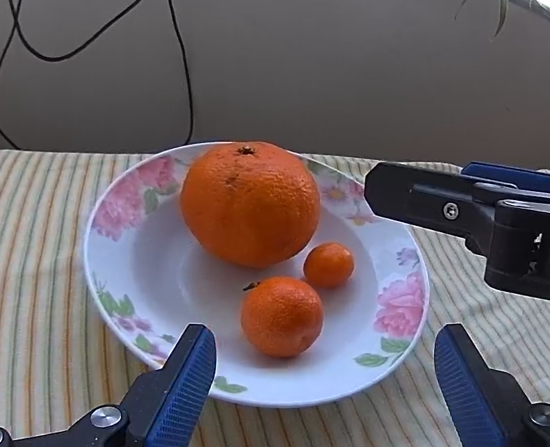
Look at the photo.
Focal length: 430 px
Q: camera distance: point x=181, y=151 less than point x=283, y=197?
A: No
Q: Give the depth of point x=61, y=229 relative to the camera. Answer in m. Roughly is fine.
A: 0.23 metres or so.
Q: Need depth of point x=300, y=208 from the camera. Answer in m. Roughly is fine.
A: 0.21 metres or so.
Q: I'd like the distance from the camera to point x=425, y=302. Answer in m. Roughly is fine.
A: Looks like 0.20 metres.
Q: Give an estimate of the distance between point x=500, y=434 and point x=446, y=413. Answer in m. Roughly is fine.
A: I get 0.14 metres.
Q: Point x=300, y=208 from point x=181, y=151, distance? Answer in m. Roughly is fine.
A: About 0.09 metres.
Q: Any idea how far point x=425, y=302 is from point x=61, y=229? Answer in m. Roughly is fine.
A: Straight line: 0.21 metres.
Q: Range to point x=446, y=413? Answer in m. Roughly is fine.
A: 0.19 metres from the camera.
